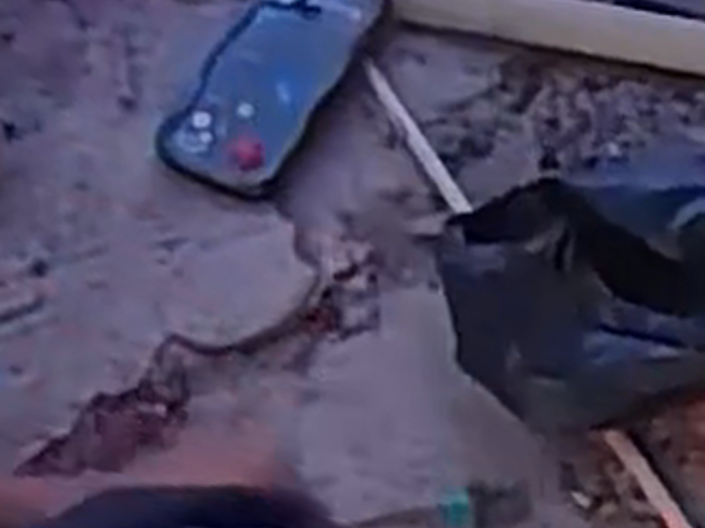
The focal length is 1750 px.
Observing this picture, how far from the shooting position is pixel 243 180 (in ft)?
3.500

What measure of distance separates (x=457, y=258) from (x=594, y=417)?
0.115m

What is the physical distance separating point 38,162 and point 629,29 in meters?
0.378

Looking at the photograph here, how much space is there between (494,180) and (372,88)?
10.1 centimetres

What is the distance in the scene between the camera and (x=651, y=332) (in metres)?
0.942

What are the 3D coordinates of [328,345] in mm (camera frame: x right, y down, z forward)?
(-14, 47, 1019)

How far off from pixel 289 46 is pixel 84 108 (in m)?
0.133

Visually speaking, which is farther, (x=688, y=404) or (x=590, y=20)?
(x=590, y=20)

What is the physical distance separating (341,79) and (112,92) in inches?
5.62

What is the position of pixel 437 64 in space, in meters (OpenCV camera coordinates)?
(0.054, -0.128, 1.117)

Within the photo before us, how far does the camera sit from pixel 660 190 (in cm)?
100.2

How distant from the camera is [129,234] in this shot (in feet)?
3.456

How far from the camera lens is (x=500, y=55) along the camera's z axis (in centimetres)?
111.3

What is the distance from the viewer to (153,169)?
108.2cm

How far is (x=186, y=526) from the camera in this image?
488 mm

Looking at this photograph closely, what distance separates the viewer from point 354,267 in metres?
1.045

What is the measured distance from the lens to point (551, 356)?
92.6 cm

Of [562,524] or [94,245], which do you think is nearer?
[562,524]

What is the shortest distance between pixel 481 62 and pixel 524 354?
0.867ft

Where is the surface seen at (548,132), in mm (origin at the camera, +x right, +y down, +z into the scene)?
(122, -83, 1086)
